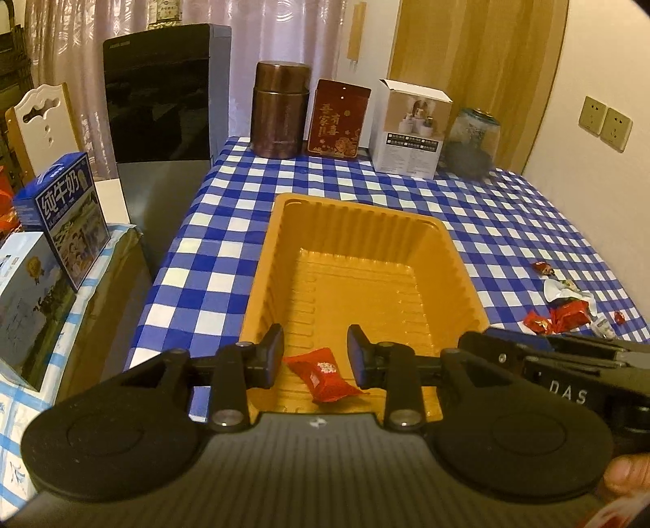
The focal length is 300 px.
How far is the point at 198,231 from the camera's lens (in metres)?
0.387

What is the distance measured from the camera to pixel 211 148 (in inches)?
30.15

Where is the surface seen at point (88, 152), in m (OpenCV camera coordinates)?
(-1.409, -0.645, 1.406)

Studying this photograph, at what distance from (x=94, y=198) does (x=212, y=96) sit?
1.382 feet

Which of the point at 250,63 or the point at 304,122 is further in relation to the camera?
the point at 250,63

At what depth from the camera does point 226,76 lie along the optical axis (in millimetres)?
803

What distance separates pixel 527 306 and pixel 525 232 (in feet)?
0.767

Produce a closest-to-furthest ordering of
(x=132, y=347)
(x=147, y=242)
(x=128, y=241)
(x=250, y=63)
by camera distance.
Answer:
1. (x=132, y=347)
2. (x=128, y=241)
3. (x=147, y=242)
4. (x=250, y=63)

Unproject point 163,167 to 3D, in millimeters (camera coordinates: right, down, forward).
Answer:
(-439, -255, 767)

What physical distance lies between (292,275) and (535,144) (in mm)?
869

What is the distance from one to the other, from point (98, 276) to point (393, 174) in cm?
76.5

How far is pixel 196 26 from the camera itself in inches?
20.83

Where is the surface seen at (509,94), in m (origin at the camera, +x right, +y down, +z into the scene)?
(0.528, -0.442, 0.611)

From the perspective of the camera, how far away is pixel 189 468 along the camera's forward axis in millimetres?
42

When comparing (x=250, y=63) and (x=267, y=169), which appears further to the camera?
(x=250, y=63)

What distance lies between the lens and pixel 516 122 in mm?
666

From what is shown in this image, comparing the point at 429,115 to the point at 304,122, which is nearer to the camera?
the point at 429,115

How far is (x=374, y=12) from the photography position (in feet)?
2.115

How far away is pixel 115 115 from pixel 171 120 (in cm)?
18.1

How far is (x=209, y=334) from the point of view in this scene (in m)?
0.274

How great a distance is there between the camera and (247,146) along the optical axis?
2.065 feet

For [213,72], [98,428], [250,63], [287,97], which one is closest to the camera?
[98,428]

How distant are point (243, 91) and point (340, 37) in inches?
21.84
